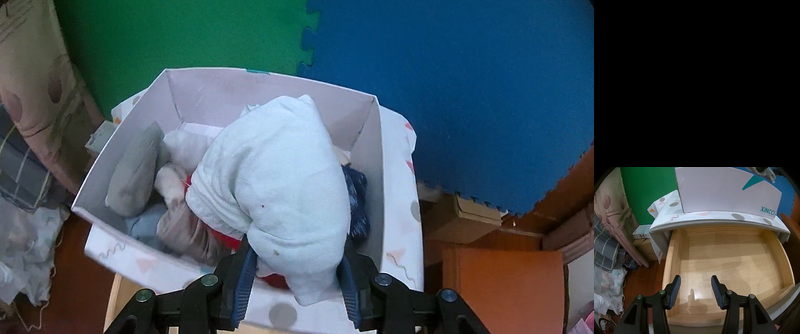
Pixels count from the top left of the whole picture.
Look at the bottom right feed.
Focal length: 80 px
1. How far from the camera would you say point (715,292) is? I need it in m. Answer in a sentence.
The estimated depth of point (715,292) from the camera is 0.082 m.
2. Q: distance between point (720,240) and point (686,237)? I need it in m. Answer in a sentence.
The real-world distance between point (720,240) and point (686,237) is approximately 0.124 m.
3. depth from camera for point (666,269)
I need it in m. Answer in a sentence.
Point (666,269) appears at a camera distance of 0.153 m.
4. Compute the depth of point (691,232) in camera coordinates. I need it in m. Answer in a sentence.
The z-distance from the camera to point (691,232) is 0.269 m.
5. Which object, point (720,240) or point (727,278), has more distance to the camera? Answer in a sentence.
From the camera's viewpoint, the farther of point (720,240) and point (727,278) is point (720,240).
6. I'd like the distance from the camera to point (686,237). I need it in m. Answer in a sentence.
Relative to the camera, point (686,237) sits at a depth of 0.283 m.
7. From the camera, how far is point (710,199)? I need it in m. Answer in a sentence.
Point (710,199) has a depth from the camera of 0.127 m.
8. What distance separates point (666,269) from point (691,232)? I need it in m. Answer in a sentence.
From point (666,269) to point (691,232) it is 0.166 m.
